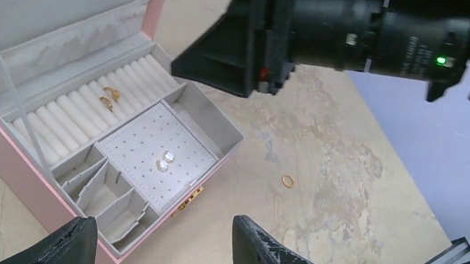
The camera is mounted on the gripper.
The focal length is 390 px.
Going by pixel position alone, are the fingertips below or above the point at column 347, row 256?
Above

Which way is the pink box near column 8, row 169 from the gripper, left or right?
Left

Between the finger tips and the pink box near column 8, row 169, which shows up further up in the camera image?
The pink box near column 8, row 169

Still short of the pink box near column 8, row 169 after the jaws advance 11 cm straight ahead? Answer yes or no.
Yes

